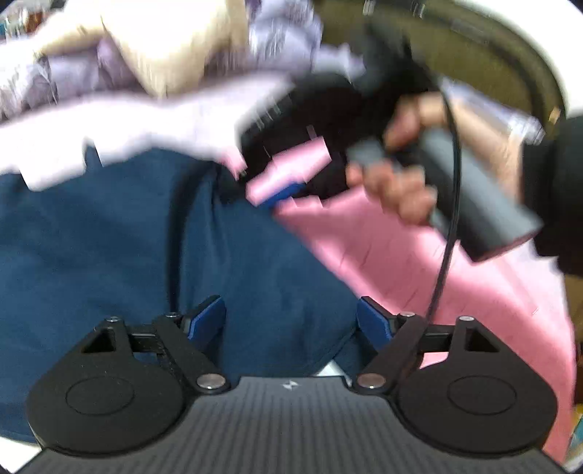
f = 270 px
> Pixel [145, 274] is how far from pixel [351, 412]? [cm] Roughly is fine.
14 cm or so.
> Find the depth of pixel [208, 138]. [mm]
Its depth is about 317 mm.
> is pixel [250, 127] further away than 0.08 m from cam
yes
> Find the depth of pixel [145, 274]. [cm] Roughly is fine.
Its depth is about 14 cm.
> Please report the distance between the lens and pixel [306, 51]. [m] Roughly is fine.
That's 0.72 m.
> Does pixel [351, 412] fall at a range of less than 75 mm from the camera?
yes
